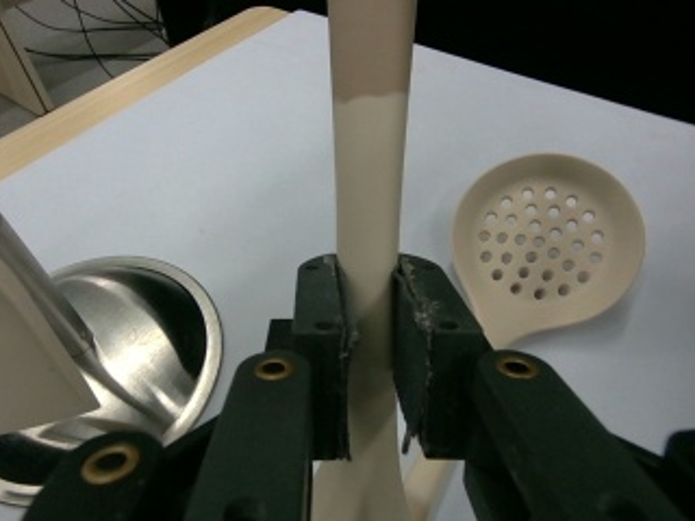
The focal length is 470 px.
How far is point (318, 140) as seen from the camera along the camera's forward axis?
38.6 centimetres

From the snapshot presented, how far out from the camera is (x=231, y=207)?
33.2 cm

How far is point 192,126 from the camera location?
0.394 metres

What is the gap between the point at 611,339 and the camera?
0.270 m

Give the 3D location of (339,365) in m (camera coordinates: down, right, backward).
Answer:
(0.017, -0.001, -0.075)

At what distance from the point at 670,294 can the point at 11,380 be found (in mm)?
337

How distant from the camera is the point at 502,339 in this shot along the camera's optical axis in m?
0.263

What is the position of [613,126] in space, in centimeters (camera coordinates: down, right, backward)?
(-11.2, 22.2, -40.1)

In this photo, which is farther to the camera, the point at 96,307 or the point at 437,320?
the point at 96,307

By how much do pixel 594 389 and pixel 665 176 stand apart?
20.3 cm

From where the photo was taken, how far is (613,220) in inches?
10.59

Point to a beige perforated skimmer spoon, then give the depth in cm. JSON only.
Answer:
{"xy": [550, 239], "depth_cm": 27.8}

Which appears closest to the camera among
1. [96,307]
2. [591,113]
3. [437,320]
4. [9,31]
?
[437,320]

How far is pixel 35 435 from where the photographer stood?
0.216 metres

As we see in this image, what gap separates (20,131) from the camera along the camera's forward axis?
41.3cm

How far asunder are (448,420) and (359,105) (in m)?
0.054

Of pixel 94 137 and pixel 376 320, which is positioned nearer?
pixel 376 320

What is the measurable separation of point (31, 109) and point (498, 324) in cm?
170.6
